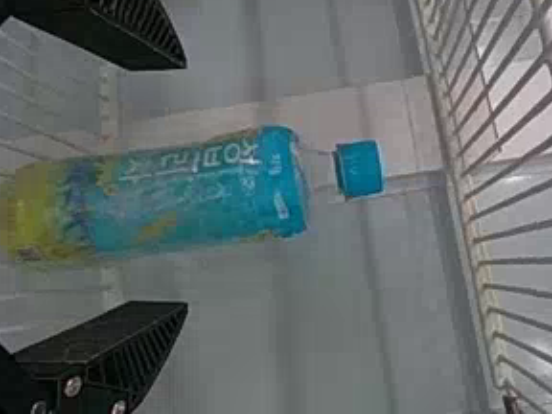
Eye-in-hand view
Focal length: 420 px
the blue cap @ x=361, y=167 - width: 27 millimetres
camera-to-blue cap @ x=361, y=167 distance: 228 millimetres
